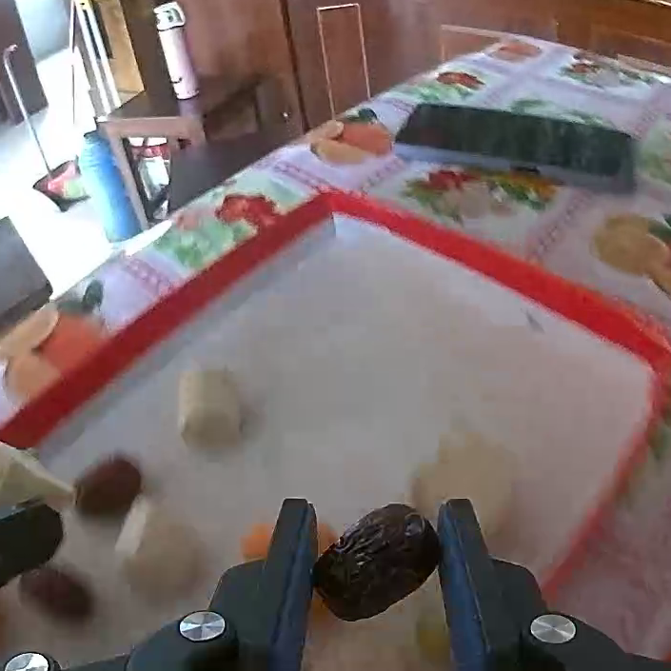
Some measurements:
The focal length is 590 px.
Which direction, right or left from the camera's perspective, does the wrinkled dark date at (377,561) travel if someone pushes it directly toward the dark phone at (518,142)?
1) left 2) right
2)
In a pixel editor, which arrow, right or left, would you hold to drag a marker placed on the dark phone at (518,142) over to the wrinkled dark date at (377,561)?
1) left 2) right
1)
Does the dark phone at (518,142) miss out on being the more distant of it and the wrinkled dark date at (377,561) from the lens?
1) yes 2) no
2)
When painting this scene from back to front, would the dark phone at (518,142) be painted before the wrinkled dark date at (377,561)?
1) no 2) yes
2)
